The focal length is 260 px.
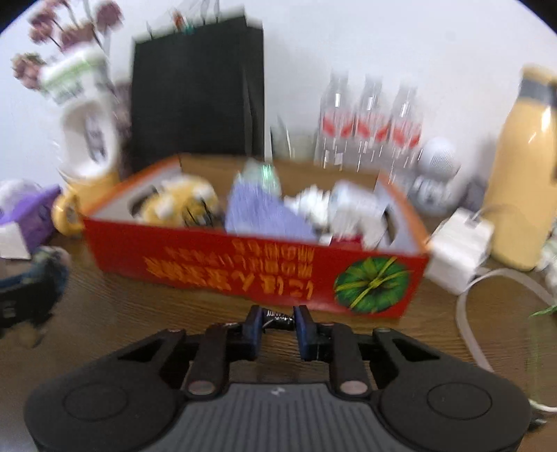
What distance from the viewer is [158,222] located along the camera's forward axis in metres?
0.274

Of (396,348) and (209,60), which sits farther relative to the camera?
(209,60)

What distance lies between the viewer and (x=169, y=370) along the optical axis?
0.067 m

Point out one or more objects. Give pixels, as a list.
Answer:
- small black packet (278, 319)

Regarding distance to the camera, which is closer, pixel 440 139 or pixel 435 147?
pixel 435 147

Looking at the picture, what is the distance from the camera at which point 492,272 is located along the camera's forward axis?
252 millimetres

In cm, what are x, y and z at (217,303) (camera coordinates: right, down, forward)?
(-5.5, 4.7, 22.0)

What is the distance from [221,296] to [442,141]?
488 millimetres

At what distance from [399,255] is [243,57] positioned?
1.184ft

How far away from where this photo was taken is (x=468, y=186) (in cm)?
42.8

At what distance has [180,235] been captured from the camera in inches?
7.54

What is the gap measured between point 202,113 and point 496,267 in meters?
0.514

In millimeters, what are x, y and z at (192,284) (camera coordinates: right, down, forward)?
(-78, 31, 223)

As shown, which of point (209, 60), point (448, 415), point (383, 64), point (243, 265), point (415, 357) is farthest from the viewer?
point (383, 64)

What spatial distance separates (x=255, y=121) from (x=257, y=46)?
5.72 inches

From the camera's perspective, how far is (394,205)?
0.268 meters

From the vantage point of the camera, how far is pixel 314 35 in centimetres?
35.2

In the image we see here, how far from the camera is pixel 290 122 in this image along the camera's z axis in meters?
0.463
